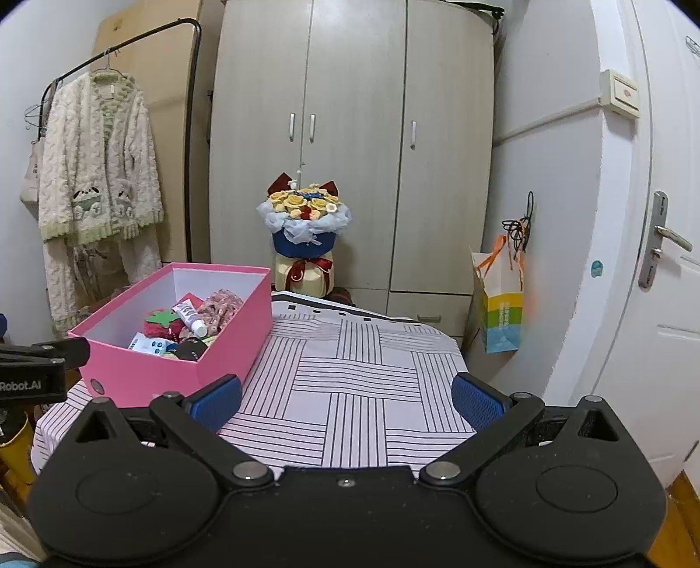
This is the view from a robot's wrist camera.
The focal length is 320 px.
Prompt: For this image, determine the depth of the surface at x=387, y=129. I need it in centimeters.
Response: Around 102.2 cm.

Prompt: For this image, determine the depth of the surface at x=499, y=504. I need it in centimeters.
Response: Around 4.4 cm.

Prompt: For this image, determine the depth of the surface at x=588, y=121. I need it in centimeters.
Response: Around 47.1 cm.

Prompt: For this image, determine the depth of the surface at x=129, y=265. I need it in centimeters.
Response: Around 119.5 cm.

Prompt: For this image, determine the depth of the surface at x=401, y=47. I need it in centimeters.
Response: Around 89.4 cm.

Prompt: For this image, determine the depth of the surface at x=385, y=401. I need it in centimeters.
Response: Around 42.5 cm.

